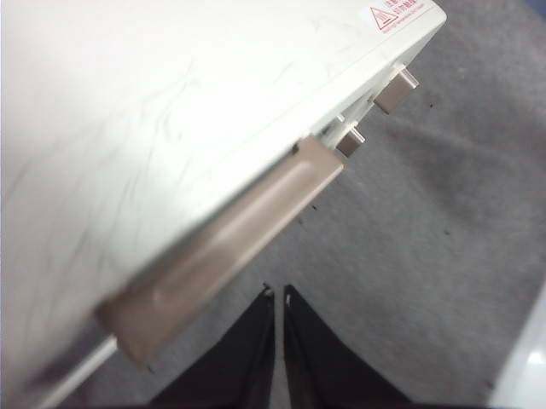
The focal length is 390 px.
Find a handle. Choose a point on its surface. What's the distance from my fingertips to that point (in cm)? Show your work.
Where the fingertips would meet: pixel (282, 298), depth: about 12.3 cm
Handle: pixel (231, 247), depth: about 17.0 cm
Forward = object depth - fingertip depth = 17.0 - 12.3 = 4.7 cm
Right of the fingertips: about -2.2 cm
Down from the fingertips: about -1.1 cm
Distance = sqrt(forward^2 + right^2 + down^2) = sqrt(4.7^2 + (-2.2)^2 + (-1.1)^2) = 5.3 cm
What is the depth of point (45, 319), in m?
0.13
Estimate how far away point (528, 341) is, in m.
0.43
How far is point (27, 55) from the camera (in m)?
0.16
